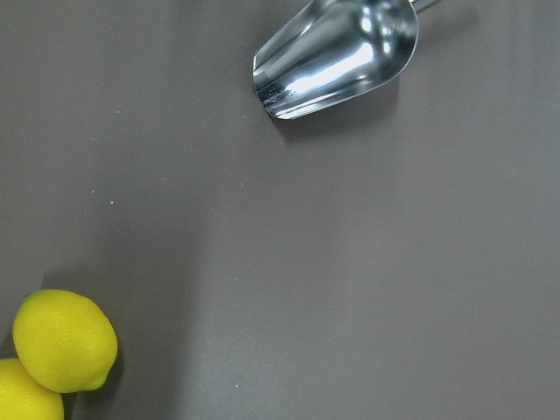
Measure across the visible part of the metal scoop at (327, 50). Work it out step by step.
Actual size ≈ 14.7 cm
Edges: (254, 78), (417, 18)
Apparent size = √((417 - 254)² + (78 - 18)²) = 174 px
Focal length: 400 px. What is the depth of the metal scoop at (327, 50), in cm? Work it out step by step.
Depth = focal length × actual size / apparent size = 400 × 14.7 / 174 = 33.8 cm
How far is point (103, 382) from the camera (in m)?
0.360
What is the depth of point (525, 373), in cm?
37.8
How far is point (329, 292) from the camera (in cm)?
37.2
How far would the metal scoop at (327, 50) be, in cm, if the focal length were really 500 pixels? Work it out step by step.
Depth = focal length × actual size / apparent size = 500 × 14.7 / 174 = 42.2 cm
